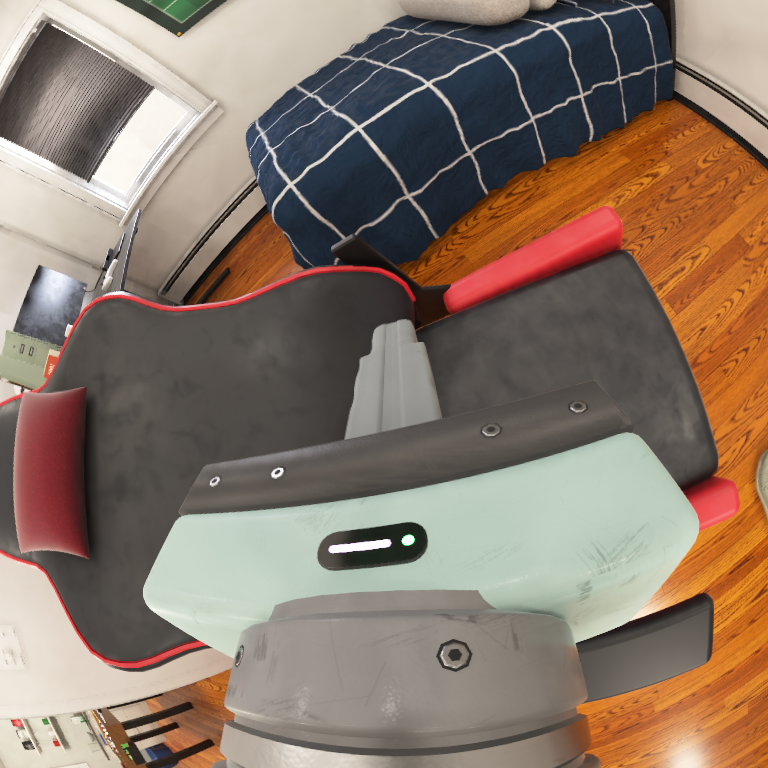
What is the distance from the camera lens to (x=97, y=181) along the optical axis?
1164 millimetres

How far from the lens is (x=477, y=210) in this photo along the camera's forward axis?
45.38 inches

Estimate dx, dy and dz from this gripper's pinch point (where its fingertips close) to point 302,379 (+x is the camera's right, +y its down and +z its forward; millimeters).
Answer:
(-114, 18, 238)

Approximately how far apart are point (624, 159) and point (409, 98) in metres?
0.915

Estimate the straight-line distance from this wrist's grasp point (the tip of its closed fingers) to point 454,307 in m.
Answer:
0.391

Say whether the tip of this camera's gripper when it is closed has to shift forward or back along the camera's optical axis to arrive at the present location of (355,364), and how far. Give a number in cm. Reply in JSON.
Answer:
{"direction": "forward", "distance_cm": 26.5}

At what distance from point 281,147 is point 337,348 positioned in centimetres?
100.6

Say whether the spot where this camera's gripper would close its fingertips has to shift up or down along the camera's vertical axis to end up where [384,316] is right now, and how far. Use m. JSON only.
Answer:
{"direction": "up", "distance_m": 0.072}

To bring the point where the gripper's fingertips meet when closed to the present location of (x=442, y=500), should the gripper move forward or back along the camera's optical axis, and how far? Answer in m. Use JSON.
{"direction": "back", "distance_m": 0.129}

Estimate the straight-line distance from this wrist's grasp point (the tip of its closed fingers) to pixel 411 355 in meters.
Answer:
0.051

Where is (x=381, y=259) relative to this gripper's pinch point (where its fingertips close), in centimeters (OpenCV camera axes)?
(-1.1, -15.3, 26.2)

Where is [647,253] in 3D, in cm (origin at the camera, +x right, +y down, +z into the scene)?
(89.0, -44.1, 80.6)

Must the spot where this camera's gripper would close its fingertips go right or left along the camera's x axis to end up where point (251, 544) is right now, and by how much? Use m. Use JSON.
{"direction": "left", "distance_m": 0.034}

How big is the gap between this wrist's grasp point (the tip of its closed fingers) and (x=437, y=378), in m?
0.348

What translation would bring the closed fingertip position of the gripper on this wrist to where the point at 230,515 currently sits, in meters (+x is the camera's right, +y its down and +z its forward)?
(-0.042, 0.053, -0.119)

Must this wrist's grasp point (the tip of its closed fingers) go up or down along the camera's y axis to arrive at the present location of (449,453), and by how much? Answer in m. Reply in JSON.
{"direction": "down", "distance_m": 0.038}

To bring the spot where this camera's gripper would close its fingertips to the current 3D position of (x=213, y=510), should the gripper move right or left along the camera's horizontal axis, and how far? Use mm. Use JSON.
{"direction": "left", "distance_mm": 49}

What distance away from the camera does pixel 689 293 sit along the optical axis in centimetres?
71.6

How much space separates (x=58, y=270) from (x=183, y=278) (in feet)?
3.083

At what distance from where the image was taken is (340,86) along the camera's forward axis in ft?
3.053
